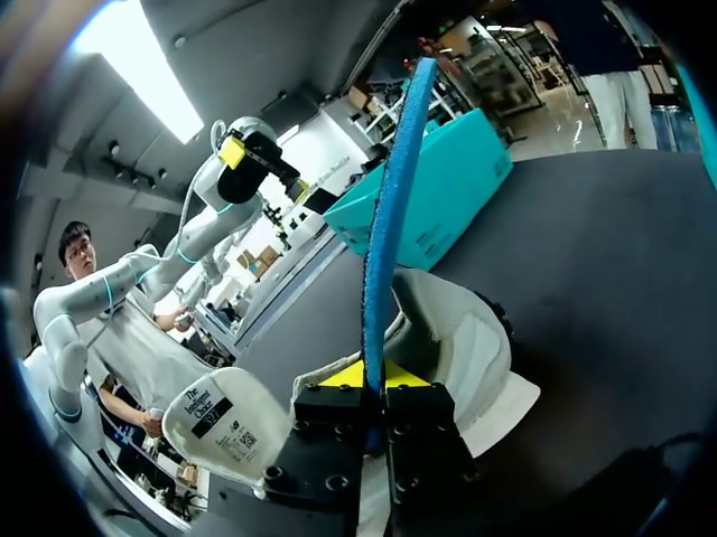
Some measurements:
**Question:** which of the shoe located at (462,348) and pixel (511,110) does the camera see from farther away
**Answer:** pixel (511,110)

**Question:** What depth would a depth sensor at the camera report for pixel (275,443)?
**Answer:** 112 millimeters

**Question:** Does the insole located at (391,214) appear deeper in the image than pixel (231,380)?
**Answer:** no

